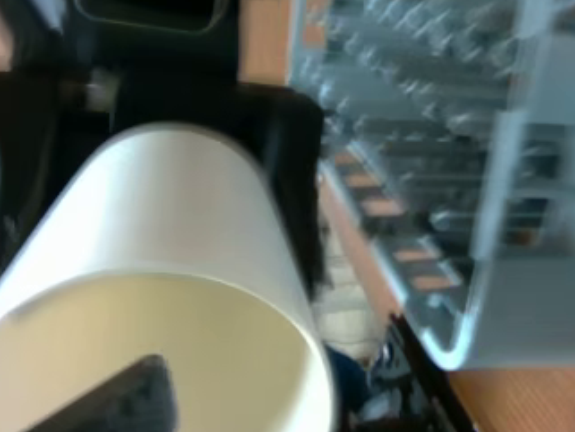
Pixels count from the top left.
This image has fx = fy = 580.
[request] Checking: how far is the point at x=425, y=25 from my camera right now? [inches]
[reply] 17.4 inches
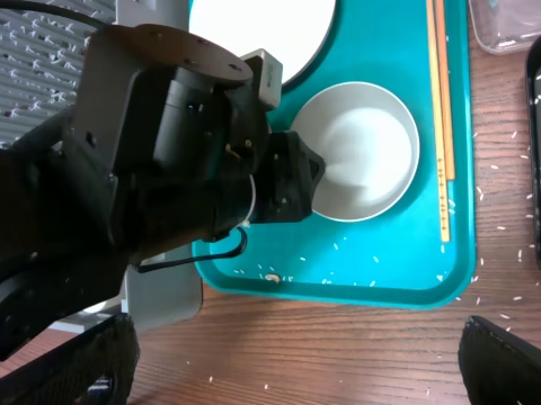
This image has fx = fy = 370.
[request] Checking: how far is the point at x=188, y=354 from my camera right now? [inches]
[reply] 18.4 inches
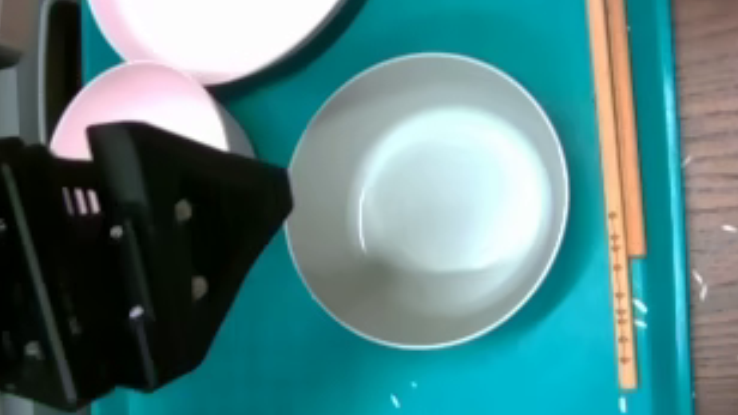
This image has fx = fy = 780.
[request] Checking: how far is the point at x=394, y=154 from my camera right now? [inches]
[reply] 14.6 inches
